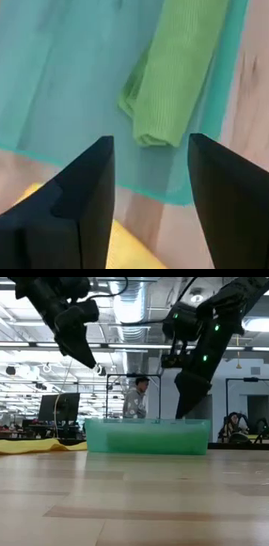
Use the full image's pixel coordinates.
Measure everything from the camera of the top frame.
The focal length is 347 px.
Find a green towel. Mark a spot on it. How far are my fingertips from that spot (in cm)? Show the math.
Where the fingertips would meet: at (149, 150), depth: about 11.0 cm
Green towel: at (184, 55), depth: about 26.3 cm
Forward = object depth - fingertip depth = 26.3 - 11.0 = 15.3 cm
Right of the fingertips: about 4.1 cm
Down from the fingertips: about -4.6 cm
Distance = sqrt(forward^2 + right^2 + down^2) = sqrt(15.3^2 + 4.1^2 + (-4.6)^2) = 16.5 cm
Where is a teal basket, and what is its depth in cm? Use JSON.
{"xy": [40, 77], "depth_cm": 31.3}
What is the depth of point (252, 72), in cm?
30.5
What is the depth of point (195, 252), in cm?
25.9
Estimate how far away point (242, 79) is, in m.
0.303
